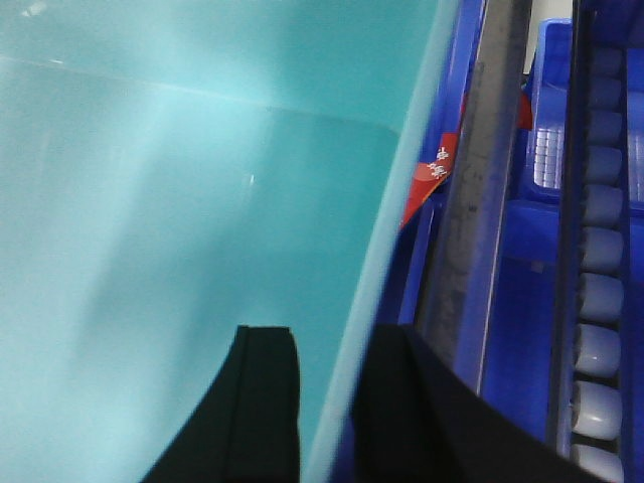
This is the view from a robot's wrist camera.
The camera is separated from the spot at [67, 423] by 20.3 cm.
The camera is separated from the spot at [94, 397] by 20.5 cm.
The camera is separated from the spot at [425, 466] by 7.5 cm.
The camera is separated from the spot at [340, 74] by 22.2 cm.
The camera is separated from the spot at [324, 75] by 22.6 cm.
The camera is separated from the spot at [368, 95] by 22.8 cm.
